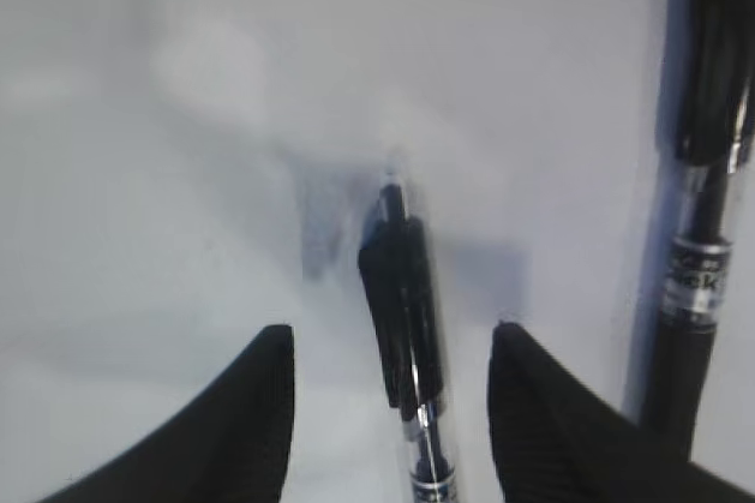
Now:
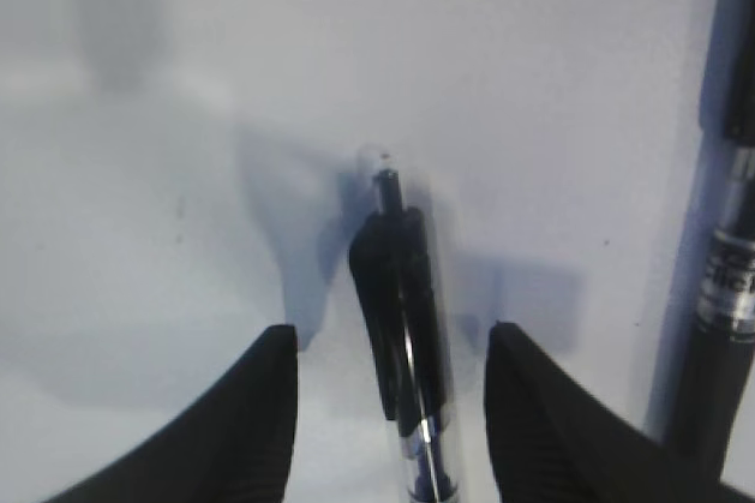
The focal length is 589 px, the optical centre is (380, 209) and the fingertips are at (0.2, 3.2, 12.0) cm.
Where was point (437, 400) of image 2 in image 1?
[435, 386]
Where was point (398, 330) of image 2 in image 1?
[401, 325]
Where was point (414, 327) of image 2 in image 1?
[415, 322]
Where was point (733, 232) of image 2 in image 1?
[688, 237]
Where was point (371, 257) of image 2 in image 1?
[377, 260]
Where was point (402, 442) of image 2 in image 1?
[404, 426]
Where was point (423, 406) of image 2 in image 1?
[422, 391]
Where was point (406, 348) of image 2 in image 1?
[408, 341]
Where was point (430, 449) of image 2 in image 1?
[428, 432]
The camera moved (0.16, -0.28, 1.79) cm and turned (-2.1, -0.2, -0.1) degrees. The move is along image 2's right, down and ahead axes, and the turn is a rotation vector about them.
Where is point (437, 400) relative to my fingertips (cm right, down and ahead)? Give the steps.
Match in image 1: (435, 386)
Lens distortion: small
Corrected for the turn = (435, 386) rotated by (2.1, 0.2, 0.1) degrees = (436, 363)
Parallax in y = 363 - 400 = -37 px
Pixels from centre = 363 - 209 = 154 px
Depth = (focal length * move down - pixels from centre * move ahead) / parallax = (589 * (-0.28) - 154 * 1.79) / (-37) = (-164.92 - 275.66) / (-37) = -440.58 / (-37) = 11.9 cm
Right of the camera = (x - centre x) * depth / focal length = (437 - 380) * 11.9 / 589 = 1.2 cm
Down from the camera = (y - centre y) * depth / focal length = (400 - 209) * 11.9 / 589 = 3.9 cm
Offset = (right, down, depth) - fingertips = (1.2, 3.9, 11.9) - (0.2, 3.2, 12.0) = (1.0, 0.7, -0.1) cm
Between the fingers? yes
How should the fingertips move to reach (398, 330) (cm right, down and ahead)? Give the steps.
Match in image 1: (401, 325)
Lens distortion: small
Corrected for the turn = (401, 325) rotated by (2.1, 0.2, 0.1) degrees = (403, 303)
Parallax in y = 303 - 330 = -27 px
Pixels from centre = 303 - 209 = 94 px
Depth = (focal length * move down - pixels from centre * move ahead) / parallax = (589 * (-0.28) - 94 * 1.79) / (-27) = (-164.92 - 168.26) / (-27) = -333.18 / (-27) = 12.3 cm
Right of the camera = (x - centre x) * depth / focal length = (398 - 380) * 12.3 / 589 = 0.4 cm
Down from the camera = (y - centre y) * depth / focal length = (330 - 209) * 12.3 / 589 = 2.5 cm
Offset = (right, down, depth) - fingertips = (0.4, 2.5, 12.3) - (0.2, 3.2, 12.0) = (0.2, -0.7, 0.3) cm
Between the fingers? yes
